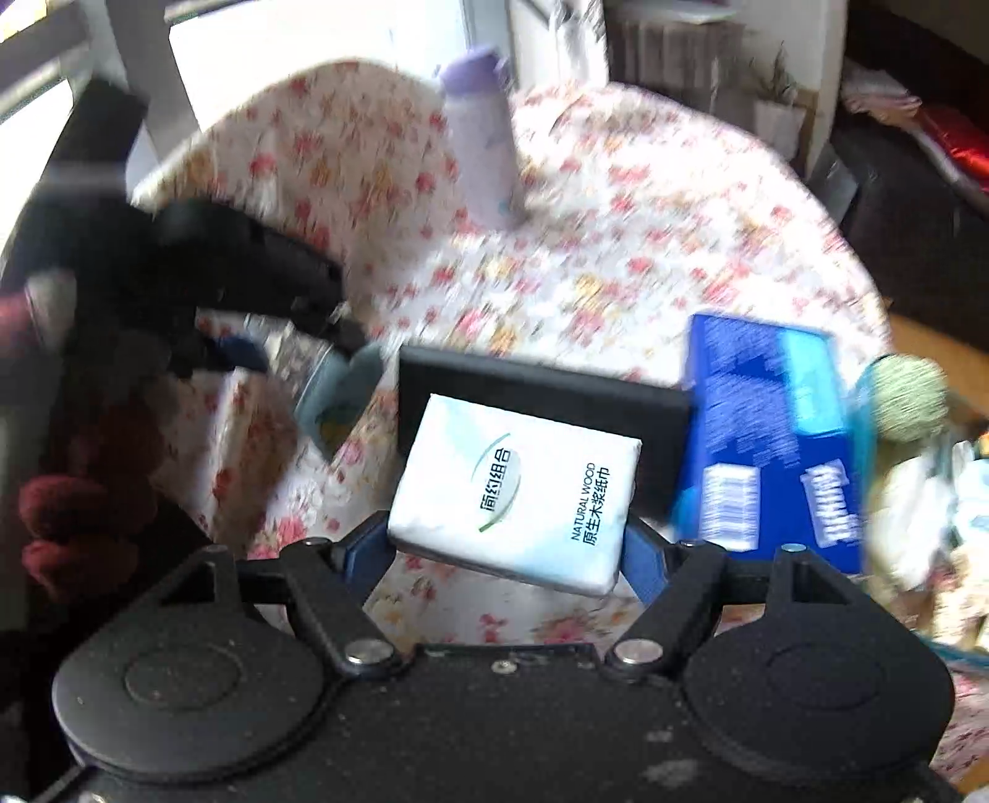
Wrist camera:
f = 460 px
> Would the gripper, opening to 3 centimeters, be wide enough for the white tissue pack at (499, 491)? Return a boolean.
False
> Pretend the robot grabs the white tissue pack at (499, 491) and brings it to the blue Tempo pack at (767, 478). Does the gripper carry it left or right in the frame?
Right.
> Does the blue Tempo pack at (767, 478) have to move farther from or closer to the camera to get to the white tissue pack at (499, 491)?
Closer.
